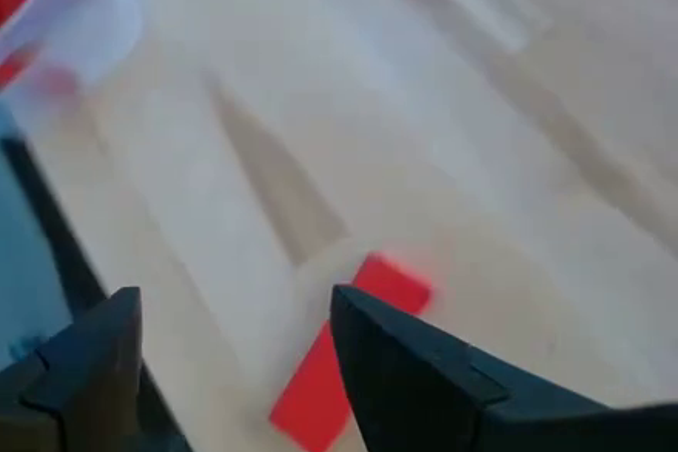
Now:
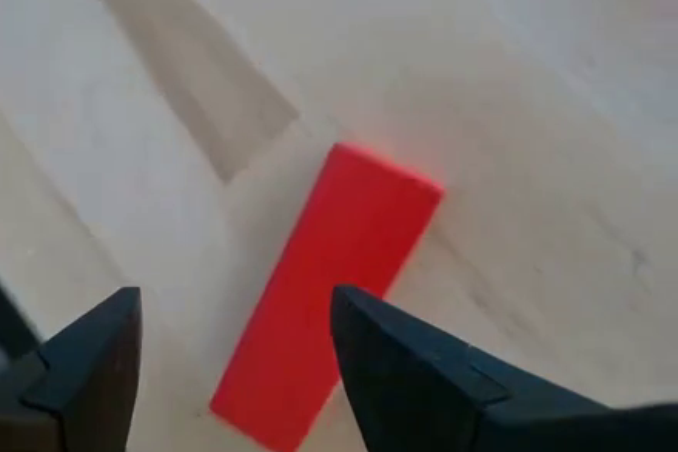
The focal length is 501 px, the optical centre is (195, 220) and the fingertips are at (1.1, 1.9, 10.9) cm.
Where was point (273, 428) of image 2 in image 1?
[313, 433]
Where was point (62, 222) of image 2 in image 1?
[174, 276]
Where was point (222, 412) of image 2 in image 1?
[276, 422]
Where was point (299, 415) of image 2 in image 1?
[331, 426]
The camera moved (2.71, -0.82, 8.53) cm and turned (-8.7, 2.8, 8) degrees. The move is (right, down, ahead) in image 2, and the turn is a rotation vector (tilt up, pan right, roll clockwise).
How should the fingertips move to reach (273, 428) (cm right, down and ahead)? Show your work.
Same point in image 1: (313, 433)
Lens distortion: small
Corrected for the turn = (313, 433) rotated by (8.7, -2.8, -8) degrees = (304, 331)
Shift in y = 331 - 428 = -97 px
Pixels from centre = 331 - 220 = 111 px
Depth = (focal length * move down - pixels from centre * move ahead) / shift = (501 * (-0.82) - 111 * 8.53) / (-97) = (-410.82 - 946.83) / (-97) = -1357.65 / (-97) = 14.0 cm
Right of the camera = (x - centre x) * depth / focal length = (273 - 195) * 14.0 / 501 = 2.2 cm
Down from the camera = (y - centre y) * depth / focal length = (428 - 220) * 14.0 / 501 = 5.8 cm
From the fingertips = (right, down, depth) - fingertips = (2.2, 5.8, 14.0) - (1.1, 1.9, 10.9) = (1.1, 3.9, 3.1) cm
Between the fingers? no
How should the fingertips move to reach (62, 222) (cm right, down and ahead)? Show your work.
Same point in image 1: (174, 276)
Lens distortion: small
Corrected for the turn = (174, 276) rotated by (8.7, -2.8, -8) degrees = (152, 204)
Shift in x = 152 - 62 = 90 px
Pixels from centre = 152 - 195 = -43 px
Depth = (focal length * move right - pixels from centre * move ahead) / shift = (501 * 2.71 - (-43) * 8.53) / 90 = (1357.71 - (-366.79)) / 90 = 1724.5 / 90 = 19.2 cm
Right of the camera = (x - centre x) * depth / focal length = (62 - 195) * 19.2 / 501 = -5.1 cm
Down from the camera = (y - centre y) * depth / focal length = (222 - 220) * 19.2 / 501 = 0.1 cm
From the fingertips = (right, down, depth) - fingertips = (-5.1, 0.1, 19.2) - (1.1, 1.9, 10.9) = (-6.2, -1.8, 8.3) cm
Between the fingers? no
